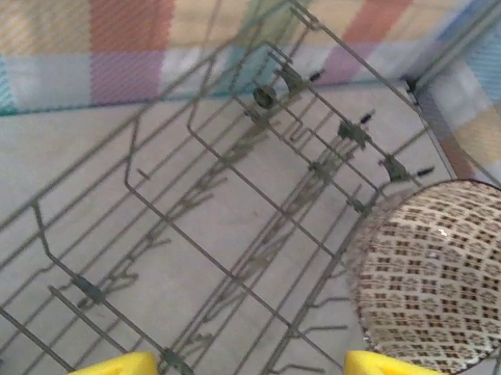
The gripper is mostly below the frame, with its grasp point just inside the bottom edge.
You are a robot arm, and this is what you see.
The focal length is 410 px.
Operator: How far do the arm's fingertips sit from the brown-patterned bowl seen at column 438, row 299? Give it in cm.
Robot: 21.7 centimeters from the fingertips.
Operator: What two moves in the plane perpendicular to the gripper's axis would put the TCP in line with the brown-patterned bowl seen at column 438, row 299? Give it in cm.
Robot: Shift 12.6 centimeters right and 9.4 centimeters down.
